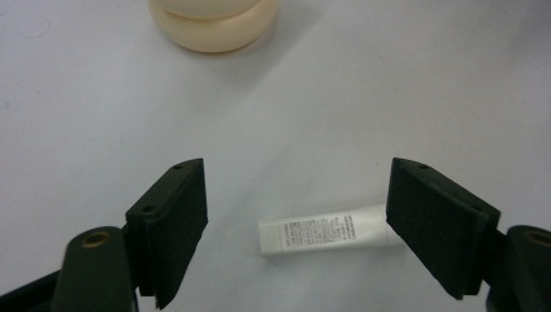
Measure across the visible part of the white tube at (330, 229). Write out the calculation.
Actual size ≈ 2.0 cm
Edge pixels: (329, 214), (332, 249)
Size in pixels = √((332 - 329)² + (249 - 214)²) = 35 px
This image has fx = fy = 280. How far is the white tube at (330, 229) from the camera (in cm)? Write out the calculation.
Distance from the camera = focal length · actual size / size in pixels = 280 · 2.0 / 35 = 16.0 cm
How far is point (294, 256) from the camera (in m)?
0.18
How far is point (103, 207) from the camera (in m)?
0.19
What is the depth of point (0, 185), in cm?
20.0
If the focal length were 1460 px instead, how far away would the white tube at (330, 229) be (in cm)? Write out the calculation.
Distance from the camera = focal length · actual size / size in pixels = 1460 · 2.0 / 35 = 83.4 cm
